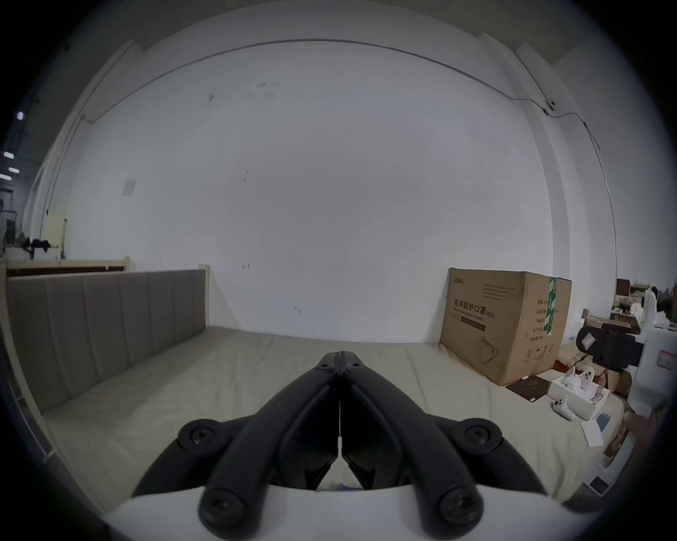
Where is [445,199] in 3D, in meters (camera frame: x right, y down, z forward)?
(0.669, -0.447, 1.091)

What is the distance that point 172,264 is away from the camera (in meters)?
1.007

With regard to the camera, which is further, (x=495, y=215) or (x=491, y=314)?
(x=495, y=215)

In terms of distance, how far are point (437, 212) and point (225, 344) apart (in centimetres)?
138.6

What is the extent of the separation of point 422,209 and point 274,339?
44.53 inches

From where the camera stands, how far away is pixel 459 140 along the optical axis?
1.077 meters

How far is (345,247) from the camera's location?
3.505 feet

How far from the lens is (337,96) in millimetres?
1028

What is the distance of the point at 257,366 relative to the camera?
72.0 cm

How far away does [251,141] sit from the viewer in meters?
1.010

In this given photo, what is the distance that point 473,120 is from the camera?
1070mm

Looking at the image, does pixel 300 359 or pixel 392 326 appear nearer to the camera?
pixel 300 359

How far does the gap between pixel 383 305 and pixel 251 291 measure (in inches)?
29.31

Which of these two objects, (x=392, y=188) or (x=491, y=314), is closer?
(x=491, y=314)

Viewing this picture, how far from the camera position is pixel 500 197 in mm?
1107

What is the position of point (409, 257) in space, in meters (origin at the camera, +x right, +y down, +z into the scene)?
(0.401, -0.076, 1.092)

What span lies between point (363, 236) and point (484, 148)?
4.103ft

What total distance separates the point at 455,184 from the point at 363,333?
1111 millimetres

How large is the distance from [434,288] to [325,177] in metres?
0.905

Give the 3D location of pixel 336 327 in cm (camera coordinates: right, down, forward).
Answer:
(-1.0, 31.1, 108.1)

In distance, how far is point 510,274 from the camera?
0.708 meters
